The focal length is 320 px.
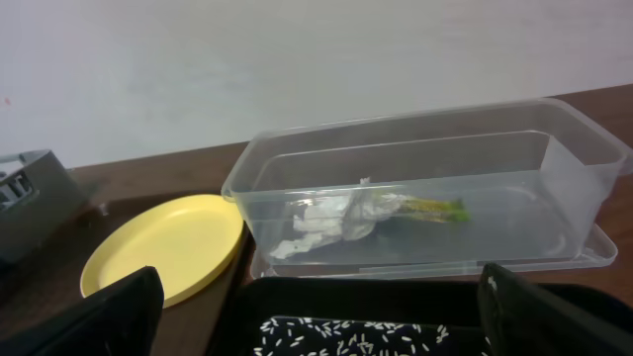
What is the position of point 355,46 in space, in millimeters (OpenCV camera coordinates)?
(70, -216, 533)

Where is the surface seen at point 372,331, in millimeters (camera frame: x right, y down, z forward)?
(47, 124, 255)

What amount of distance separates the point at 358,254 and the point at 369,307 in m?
0.06

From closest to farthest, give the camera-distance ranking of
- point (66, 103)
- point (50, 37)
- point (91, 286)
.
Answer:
point (91, 286), point (50, 37), point (66, 103)

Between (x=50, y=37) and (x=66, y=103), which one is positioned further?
(x=66, y=103)

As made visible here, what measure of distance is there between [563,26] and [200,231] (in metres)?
0.61

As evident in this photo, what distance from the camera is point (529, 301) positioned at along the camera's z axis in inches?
2.82

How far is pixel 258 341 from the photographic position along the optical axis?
0.864 ft

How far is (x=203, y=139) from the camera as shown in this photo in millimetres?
652

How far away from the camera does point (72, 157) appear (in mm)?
705

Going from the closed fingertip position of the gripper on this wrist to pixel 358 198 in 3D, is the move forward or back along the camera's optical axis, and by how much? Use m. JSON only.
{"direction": "forward", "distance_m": 0.175}

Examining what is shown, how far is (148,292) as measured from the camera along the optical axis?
0.09 metres

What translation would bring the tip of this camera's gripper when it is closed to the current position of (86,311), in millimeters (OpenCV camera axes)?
(-50, -5, -25)

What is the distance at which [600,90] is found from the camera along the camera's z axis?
1.745 ft

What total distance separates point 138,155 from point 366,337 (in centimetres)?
62.6

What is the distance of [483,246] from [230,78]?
0.49 metres

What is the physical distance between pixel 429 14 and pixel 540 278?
41.2 cm

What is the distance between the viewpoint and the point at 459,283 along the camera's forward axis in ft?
0.78

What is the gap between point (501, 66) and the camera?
0.53m

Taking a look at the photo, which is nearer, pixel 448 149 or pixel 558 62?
pixel 448 149

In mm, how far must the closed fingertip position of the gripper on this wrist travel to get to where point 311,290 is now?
183

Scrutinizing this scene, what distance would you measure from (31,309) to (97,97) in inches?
16.68

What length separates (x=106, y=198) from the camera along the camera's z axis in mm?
554

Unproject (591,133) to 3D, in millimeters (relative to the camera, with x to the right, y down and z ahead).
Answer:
(230, -36, 262)

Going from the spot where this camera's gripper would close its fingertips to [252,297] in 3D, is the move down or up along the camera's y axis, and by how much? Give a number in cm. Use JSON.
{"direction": "down", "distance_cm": 6.7}

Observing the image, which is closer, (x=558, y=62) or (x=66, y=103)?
(x=558, y=62)

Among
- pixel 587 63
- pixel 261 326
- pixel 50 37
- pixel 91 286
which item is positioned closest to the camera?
pixel 261 326
